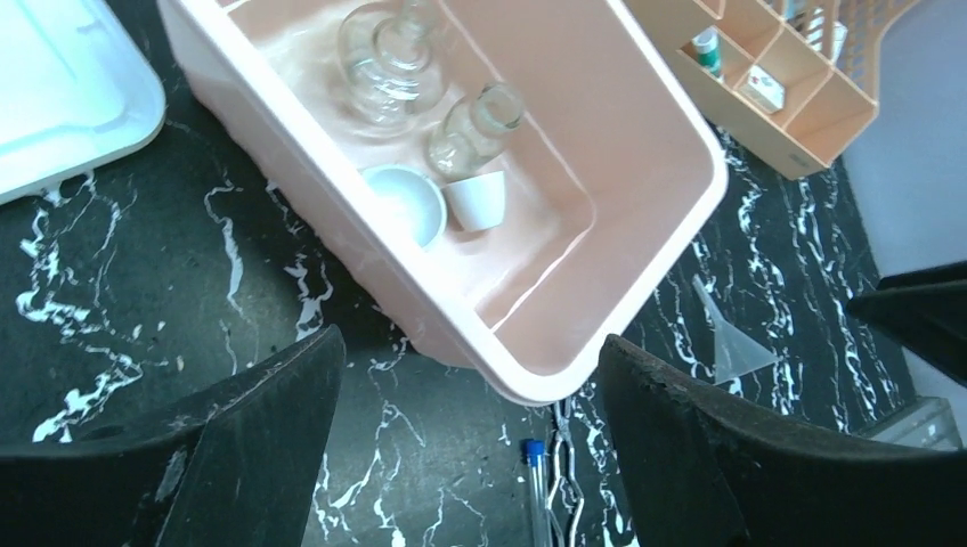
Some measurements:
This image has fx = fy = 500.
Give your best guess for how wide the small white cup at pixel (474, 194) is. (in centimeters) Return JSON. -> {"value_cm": 3.8}
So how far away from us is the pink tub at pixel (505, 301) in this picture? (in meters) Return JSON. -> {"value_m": 0.356}
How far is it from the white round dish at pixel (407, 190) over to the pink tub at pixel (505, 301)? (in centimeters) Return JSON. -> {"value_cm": 10.5}
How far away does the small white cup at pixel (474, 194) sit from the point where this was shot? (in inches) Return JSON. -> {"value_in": 13.6}
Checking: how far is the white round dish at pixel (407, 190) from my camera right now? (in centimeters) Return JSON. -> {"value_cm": 34.3}
